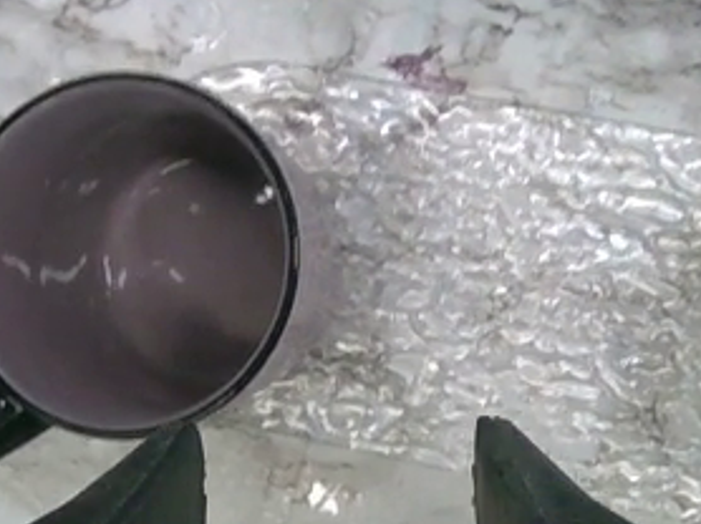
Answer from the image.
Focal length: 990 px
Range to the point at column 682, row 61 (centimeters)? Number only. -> 30.6
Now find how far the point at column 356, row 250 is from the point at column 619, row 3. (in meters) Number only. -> 0.113
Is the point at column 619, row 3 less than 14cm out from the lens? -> No.
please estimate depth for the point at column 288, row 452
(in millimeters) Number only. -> 323
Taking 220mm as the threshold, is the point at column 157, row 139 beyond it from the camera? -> Yes.
